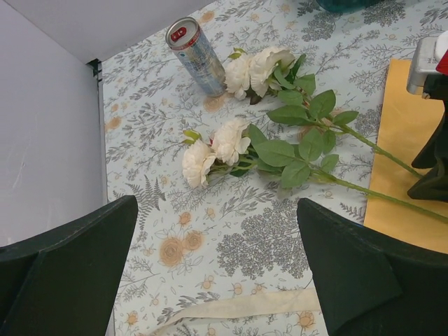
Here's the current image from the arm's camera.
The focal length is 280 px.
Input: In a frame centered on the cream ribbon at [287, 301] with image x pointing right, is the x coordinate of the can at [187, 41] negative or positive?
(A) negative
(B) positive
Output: A
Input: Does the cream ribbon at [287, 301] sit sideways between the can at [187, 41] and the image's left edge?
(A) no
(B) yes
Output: A
